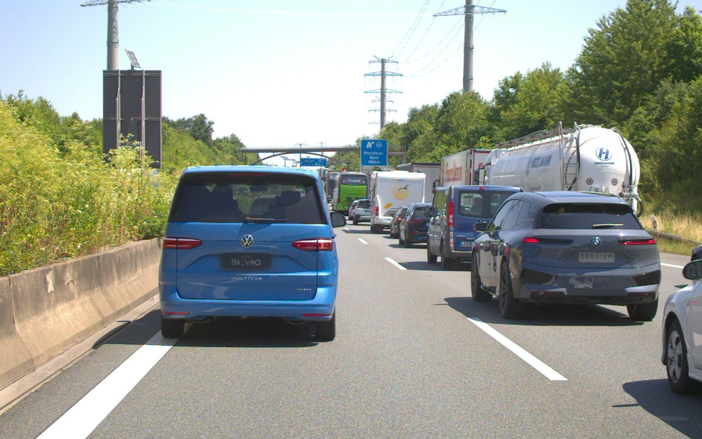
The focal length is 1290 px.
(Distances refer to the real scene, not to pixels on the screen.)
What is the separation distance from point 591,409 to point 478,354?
341cm

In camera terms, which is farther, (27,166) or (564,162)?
(564,162)

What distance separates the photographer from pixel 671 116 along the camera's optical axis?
77.6 metres

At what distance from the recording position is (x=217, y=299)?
13050 millimetres

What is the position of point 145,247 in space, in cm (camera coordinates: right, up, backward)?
(-315, -42, -1975)

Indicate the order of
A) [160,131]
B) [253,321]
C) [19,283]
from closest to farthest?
[19,283], [253,321], [160,131]

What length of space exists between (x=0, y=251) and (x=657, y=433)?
6.00 metres

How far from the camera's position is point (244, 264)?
1316 centimetres

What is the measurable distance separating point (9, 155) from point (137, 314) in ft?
20.3

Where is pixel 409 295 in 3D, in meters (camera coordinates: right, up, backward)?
(0.94, -1.21, -20.69)

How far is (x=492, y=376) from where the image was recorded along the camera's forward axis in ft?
37.3

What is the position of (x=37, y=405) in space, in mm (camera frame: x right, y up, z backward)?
(-2275, -1338, -9353)

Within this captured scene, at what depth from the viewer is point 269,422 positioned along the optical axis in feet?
29.0

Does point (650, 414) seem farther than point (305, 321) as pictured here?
No

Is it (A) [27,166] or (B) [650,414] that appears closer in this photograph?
(B) [650,414]

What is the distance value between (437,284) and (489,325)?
803 centimetres

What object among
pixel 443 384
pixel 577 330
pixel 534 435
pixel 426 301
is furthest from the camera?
pixel 426 301

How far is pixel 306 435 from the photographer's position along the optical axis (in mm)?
8384

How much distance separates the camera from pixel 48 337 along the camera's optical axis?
12.3 metres

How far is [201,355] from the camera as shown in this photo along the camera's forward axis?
12.6 metres

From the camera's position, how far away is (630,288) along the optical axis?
52.2ft

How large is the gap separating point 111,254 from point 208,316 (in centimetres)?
410

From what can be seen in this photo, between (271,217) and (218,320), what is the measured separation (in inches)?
54.4
